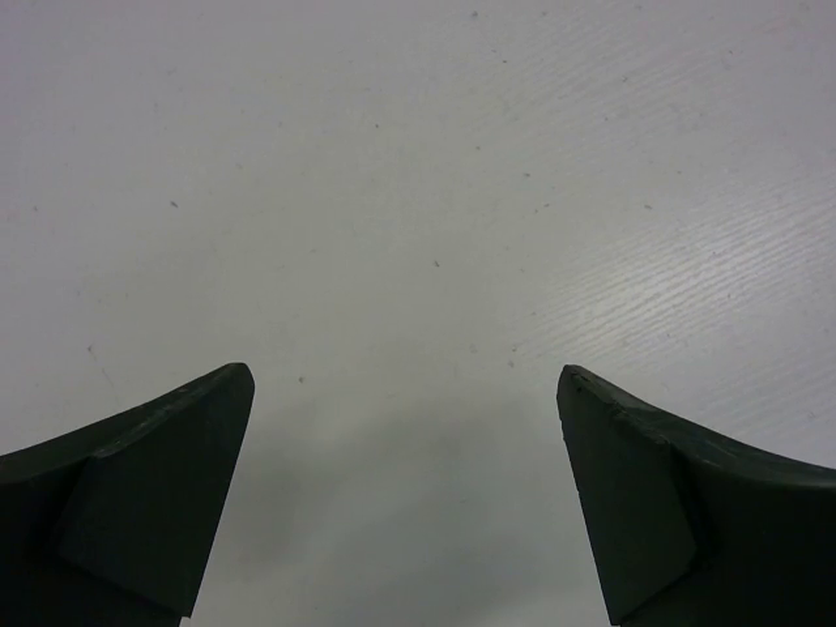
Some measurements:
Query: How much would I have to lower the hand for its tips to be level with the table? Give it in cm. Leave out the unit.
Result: 8.8
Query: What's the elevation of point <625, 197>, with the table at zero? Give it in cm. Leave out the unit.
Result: 0.0
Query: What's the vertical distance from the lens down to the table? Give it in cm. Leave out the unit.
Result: 23.4
